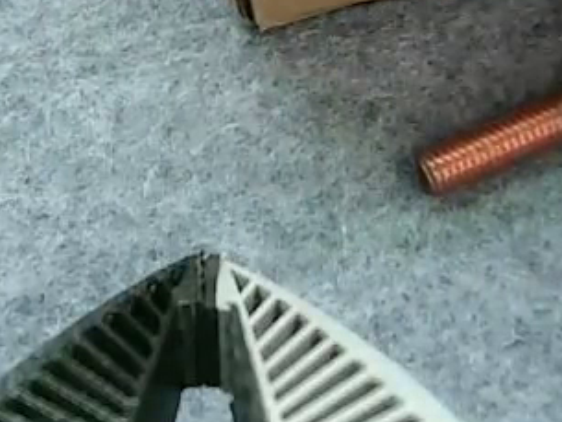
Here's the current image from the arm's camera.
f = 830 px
### How far does the spot at [321, 187] lie from the point of view of this shot? Spell it out.
sixteen centimetres

### How far is the spot at [146, 352] located from the spot at [155, 139]? Spell it out.
six centimetres

### Distance from the spot at [557, 17] to the spot at [321, 187]? Spell it out.
six centimetres

